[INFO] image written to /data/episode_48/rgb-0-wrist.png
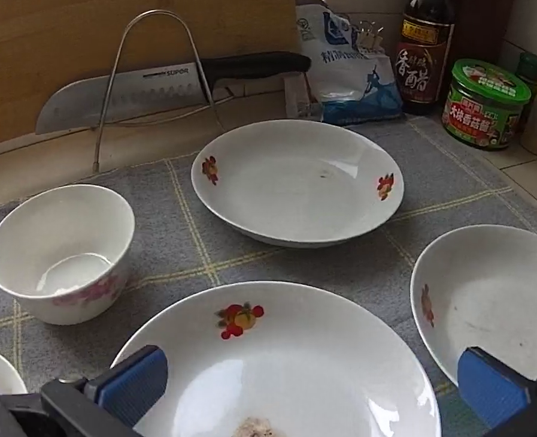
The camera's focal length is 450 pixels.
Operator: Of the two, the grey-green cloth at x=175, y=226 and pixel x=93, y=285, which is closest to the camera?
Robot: pixel x=93, y=285
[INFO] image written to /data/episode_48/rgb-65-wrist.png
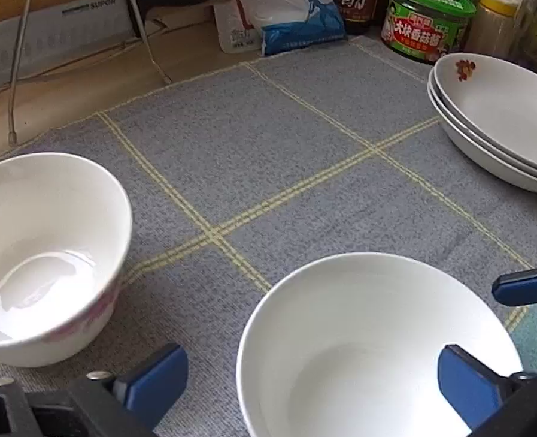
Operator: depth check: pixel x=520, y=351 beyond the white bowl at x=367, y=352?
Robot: yes
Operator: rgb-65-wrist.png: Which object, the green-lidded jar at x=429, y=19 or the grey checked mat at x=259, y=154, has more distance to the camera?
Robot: green-lidded jar
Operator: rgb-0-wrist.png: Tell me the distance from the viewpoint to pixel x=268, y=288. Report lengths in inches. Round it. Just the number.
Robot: 11
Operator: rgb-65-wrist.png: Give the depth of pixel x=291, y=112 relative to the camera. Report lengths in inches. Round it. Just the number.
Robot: 15
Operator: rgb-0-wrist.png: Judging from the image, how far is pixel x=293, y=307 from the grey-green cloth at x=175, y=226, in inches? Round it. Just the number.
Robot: 6
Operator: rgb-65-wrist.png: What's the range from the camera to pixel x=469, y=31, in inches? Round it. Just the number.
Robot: 20
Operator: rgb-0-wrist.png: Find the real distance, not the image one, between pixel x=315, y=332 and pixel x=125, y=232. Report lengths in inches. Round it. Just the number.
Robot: 6
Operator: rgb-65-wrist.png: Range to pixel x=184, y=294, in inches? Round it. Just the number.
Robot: 9
